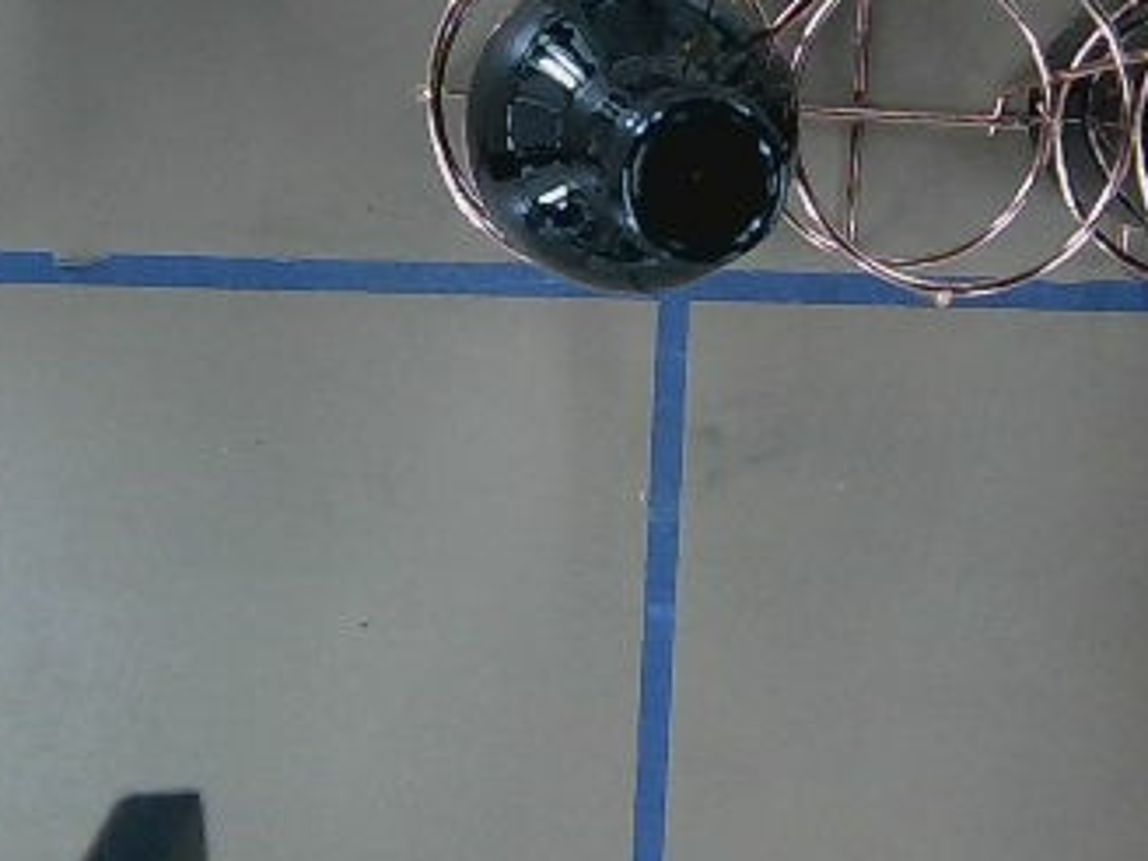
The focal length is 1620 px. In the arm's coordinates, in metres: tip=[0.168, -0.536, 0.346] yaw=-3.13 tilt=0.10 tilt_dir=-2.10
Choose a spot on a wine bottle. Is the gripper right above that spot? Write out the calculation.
Wine bottle: pixel (614, 211)
Going straight down, the gripper lands at: (556, 405)
Offset right in the picture ≈ 0.000 m
Offset up in the picture ≈ 0.060 m
Picture right, in the arm's axes = (cos(yaw), sin(yaw)) = (cos(-3.13), sin(-3.13)) = (-1.000, -0.012)
Picture up, in the arm's axes = (-sin(yaw), cos(yaw)) = (0.012, -1.000)
Move = offset right · picture right + offset up · picture up = 0.000 · (-1.000, -0.012) + 0.060 · (0.012, -1.000) = (0.001, -0.060) m
Goal = tip + move = (0.168, -0.536) + (0.001, -0.060) = (0.169, -0.596) m
Length of the move = √(0.001² + (-0.060)²) = 0.060 m
Lined up (within 0.02 m)? 0.060 ≥ 0.02, so no
